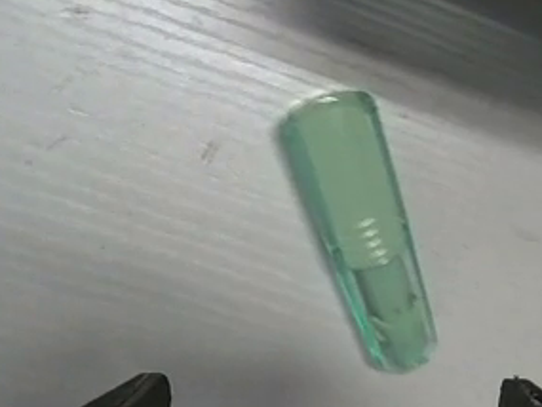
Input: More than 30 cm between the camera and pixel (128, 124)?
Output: no
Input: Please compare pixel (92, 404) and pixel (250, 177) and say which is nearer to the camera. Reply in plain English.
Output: Pixel (92, 404), it seems.
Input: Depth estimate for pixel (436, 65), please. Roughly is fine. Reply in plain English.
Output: Roughly 22 cm from the viewpoint.
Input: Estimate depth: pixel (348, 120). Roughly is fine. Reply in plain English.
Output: Depth: 21 cm.
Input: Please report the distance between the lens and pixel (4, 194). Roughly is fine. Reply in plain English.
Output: 21 cm or so.
